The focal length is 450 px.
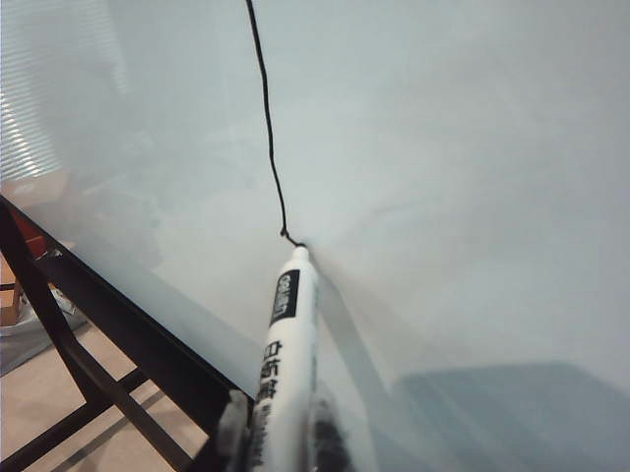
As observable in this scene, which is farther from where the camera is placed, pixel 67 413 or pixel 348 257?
pixel 67 413

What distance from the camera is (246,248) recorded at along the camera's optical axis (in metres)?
0.235

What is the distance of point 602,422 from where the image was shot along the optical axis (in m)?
0.130

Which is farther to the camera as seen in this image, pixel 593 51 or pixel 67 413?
pixel 67 413

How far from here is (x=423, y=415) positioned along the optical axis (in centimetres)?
18.8

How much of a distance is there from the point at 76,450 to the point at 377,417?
1.154 meters

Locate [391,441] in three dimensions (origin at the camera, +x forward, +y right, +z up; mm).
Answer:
(215, 34, -99)

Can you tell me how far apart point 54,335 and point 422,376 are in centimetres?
102.3

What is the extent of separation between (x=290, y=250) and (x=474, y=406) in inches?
3.87

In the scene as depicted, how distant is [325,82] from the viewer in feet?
0.477

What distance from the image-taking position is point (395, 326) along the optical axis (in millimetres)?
176

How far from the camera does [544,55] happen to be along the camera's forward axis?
3.88 inches

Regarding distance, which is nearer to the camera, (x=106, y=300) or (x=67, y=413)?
(x=106, y=300)

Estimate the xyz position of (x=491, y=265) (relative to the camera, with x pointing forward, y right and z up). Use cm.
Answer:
(13.2, 5.0, -0.9)

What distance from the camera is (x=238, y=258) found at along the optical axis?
24.6 centimetres

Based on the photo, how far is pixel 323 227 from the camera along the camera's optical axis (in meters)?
0.180

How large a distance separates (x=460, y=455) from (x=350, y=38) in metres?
0.164
